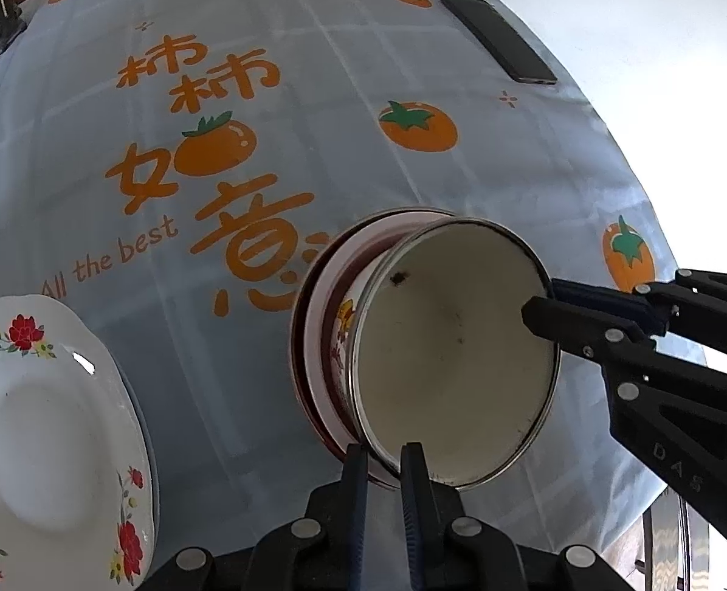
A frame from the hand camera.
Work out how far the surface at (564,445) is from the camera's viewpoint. 0.22 meters
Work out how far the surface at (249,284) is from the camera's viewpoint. 0.20 meters
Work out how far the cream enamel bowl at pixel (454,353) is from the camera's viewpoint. 0.17 meters
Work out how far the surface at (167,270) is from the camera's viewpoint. 0.19 meters
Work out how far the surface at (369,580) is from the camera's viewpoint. 0.17 meters
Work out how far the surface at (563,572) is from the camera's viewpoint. 0.05 meters
